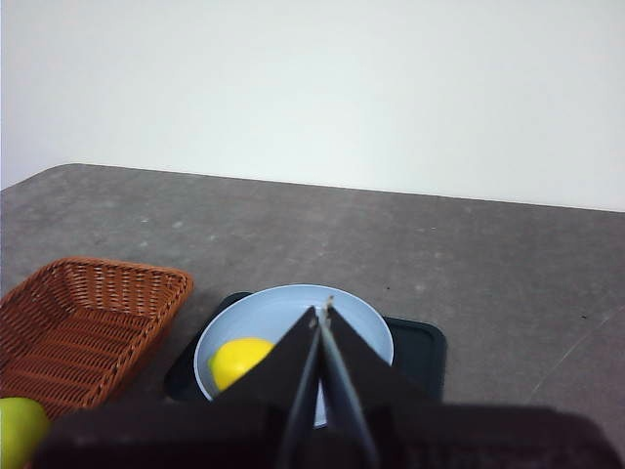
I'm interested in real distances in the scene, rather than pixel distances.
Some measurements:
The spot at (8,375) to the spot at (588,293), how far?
Roughly 66.4 cm.
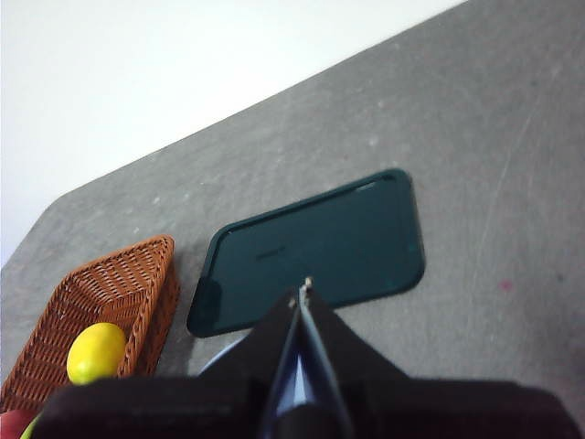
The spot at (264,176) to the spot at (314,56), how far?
Roughly 27.9 cm.
